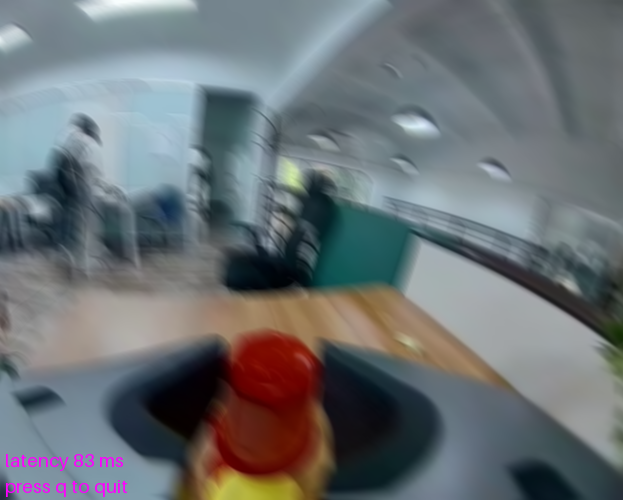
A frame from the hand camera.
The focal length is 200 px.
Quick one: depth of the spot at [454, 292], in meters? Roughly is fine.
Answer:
About 0.5 meters
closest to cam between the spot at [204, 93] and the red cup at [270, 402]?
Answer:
The red cup at [270, 402]
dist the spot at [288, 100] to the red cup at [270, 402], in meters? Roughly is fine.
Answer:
About 2.9 meters
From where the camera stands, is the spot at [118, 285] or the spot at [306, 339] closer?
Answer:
The spot at [306, 339]
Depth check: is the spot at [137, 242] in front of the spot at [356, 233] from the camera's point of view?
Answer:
No
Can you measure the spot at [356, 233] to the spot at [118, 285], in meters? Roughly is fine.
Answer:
About 2.1 meters
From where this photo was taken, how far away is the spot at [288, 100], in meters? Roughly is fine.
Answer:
About 2.2 meters
